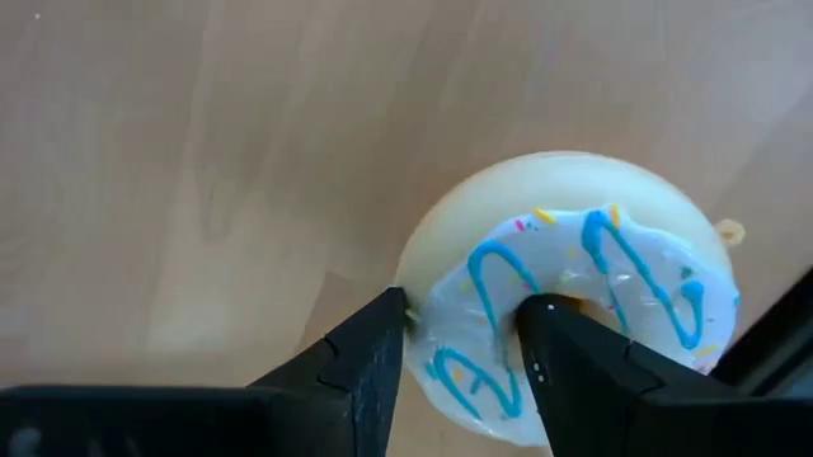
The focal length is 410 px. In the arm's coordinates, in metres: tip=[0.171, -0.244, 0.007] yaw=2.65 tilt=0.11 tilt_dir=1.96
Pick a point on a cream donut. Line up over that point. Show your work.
Cream donut: pixel (573, 292)
Where the gripper would land: (448, 303)
Offset right in the image: about 0.026 m
Offset up in the image: about 0.011 m
Image right, in the arm's axes = (cos(yaw), sin(yaw)) = (cos(2.65), sin(2.65)) = (-0.882, 0.472)
Image up, in the arm's axes = (-sin(yaw), cos(yaw)) = (-0.472, -0.882)
Move = offset right * image right + offset up * image up = 0.026 * (-0.882, 0.472) + 0.011 * (-0.472, -0.882) = (-0.028, 0.003) m
New position = tip + move = (0.171, -0.244) + (-0.028, 0.003) = (0.143, -0.241) m
Distance to move = sqrt((-0.028)^2 + 0.003^2) = 0.028 m
Lined up already (within 0.02 m)? 0.028 >= 0.02, so no
